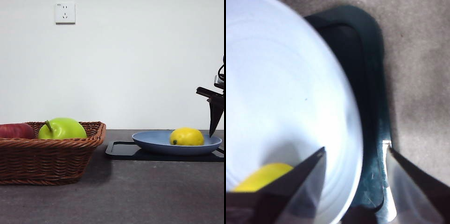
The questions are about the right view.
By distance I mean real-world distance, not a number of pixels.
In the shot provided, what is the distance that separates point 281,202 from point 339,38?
11.3 centimetres

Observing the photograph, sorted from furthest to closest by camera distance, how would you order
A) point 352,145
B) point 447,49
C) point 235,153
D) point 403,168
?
1. point 235,153
2. point 352,145
3. point 447,49
4. point 403,168

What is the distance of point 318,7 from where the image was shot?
0.151 m

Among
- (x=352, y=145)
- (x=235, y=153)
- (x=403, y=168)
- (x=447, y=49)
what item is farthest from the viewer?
(x=235, y=153)

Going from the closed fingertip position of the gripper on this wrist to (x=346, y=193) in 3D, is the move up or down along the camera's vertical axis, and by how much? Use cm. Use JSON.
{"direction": "down", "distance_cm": 2.8}

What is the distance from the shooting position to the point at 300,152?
180 mm

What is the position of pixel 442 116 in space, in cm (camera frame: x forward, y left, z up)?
(13.5, -6.9, -0.3)

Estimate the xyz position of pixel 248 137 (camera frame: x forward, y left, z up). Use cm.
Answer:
(19.9, 8.1, -2.3)

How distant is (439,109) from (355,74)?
61 millimetres

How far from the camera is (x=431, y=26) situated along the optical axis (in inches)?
4.98

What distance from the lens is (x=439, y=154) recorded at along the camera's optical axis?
5.56 inches

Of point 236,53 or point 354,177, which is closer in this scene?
point 354,177

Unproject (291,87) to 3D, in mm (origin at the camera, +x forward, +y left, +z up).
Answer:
(167, 36, 19)

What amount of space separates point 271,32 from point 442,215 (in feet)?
0.480

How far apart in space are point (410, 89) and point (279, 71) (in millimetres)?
99

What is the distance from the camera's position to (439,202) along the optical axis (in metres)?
0.065

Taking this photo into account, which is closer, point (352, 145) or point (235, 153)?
point (352, 145)

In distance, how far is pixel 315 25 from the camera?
152 millimetres

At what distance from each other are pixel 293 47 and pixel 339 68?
1.67 inches

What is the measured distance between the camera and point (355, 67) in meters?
0.147

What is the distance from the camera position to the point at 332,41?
15.0 cm

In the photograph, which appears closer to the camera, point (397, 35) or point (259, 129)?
point (397, 35)

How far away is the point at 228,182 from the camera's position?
218 mm

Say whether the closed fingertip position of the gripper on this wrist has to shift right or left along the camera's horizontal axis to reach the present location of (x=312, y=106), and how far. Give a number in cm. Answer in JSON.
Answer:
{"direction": "left", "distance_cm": 3.1}

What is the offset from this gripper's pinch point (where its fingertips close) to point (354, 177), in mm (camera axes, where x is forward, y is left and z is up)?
(19, 1, -15)

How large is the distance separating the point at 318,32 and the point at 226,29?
0.227ft

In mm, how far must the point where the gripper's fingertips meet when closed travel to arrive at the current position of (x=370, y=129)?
36
